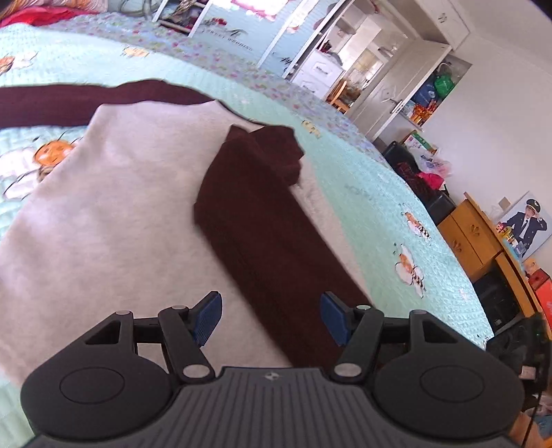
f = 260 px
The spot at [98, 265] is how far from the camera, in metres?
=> 0.136 m
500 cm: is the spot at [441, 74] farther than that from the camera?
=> No
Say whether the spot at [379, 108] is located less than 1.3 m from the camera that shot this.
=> No
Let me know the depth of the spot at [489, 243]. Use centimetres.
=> 105.6 cm
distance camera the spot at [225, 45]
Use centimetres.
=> 172.0 cm
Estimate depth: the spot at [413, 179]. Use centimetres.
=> 168.1 cm
